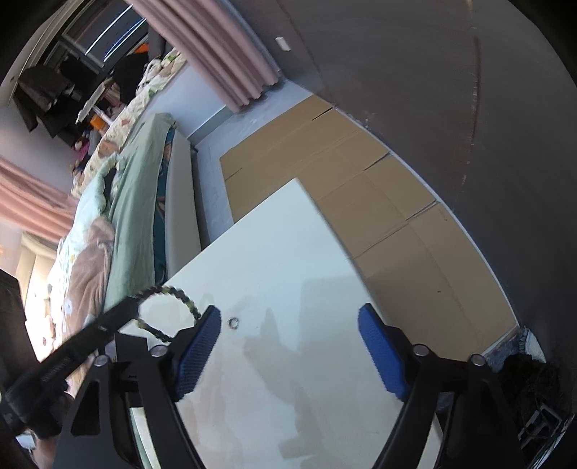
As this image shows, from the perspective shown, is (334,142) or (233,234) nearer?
(233,234)

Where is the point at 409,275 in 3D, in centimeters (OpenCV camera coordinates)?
(33.5, 8.0, 54.9)

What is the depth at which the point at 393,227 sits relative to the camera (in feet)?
2.024

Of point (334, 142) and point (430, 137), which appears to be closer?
point (430, 137)

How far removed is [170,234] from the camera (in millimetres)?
701

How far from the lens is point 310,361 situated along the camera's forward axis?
0.169m

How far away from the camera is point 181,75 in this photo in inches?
40.74

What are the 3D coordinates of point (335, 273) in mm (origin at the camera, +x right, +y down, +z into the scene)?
(40, 23, 185)

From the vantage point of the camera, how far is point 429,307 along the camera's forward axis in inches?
19.32

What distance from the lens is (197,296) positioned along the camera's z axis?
259 mm

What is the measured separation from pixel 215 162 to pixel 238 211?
509 millimetres

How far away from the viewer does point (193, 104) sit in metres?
1.250

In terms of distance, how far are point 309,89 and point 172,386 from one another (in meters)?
1.419

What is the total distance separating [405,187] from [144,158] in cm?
104.2

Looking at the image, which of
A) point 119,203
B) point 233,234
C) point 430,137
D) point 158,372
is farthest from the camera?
point 119,203

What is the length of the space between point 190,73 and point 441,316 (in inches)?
72.09

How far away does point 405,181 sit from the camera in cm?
64.7

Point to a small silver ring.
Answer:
(233, 322)
